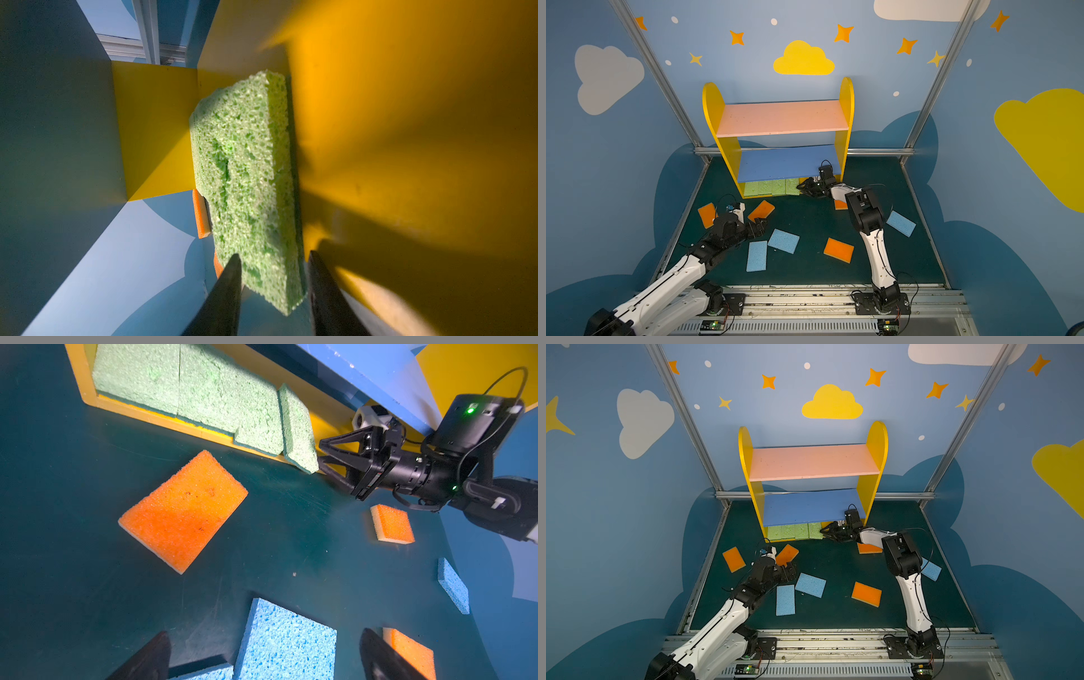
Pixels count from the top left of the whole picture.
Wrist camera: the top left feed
Hey, is the green sponge at x=247, y=174 within 2.3 cm of your fingertips right now?
(A) No
(B) Yes

A

